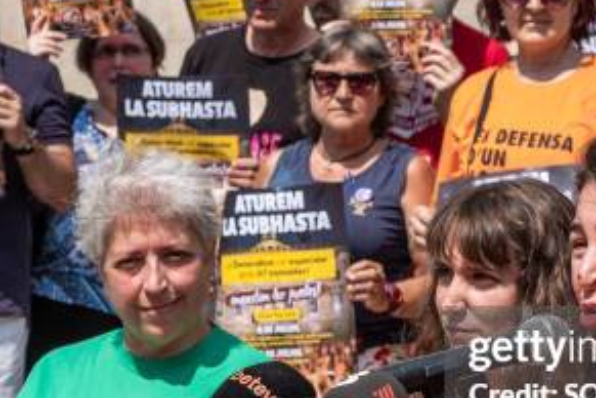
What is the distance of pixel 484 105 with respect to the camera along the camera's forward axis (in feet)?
21.0

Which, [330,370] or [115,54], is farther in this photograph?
[115,54]

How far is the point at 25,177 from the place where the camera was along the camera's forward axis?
287 inches

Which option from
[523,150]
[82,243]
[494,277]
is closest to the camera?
[494,277]

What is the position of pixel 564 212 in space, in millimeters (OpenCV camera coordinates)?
(501, 25, 4266)

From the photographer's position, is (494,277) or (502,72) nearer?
(494,277)

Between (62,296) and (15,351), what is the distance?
449 millimetres

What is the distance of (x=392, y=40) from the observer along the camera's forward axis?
6.87 metres

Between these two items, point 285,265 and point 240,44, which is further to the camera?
point 240,44

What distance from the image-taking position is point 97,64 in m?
8.15

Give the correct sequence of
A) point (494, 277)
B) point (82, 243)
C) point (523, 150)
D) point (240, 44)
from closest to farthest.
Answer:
point (494, 277), point (82, 243), point (523, 150), point (240, 44)

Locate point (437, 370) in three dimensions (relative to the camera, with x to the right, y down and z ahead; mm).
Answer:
(188, 231, 3061)

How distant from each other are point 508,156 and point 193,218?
1.52 meters

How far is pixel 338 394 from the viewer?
2.92 meters

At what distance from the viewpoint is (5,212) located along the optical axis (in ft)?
24.3

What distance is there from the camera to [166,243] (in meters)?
4.97

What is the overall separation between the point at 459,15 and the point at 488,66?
4210 mm

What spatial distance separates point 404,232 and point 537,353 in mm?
3491

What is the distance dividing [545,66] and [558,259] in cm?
230

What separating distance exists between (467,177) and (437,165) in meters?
0.87

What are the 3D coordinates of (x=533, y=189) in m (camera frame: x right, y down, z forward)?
(0.45, -0.02, 4.29)

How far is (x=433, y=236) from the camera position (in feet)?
14.1

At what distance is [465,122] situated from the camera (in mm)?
6403
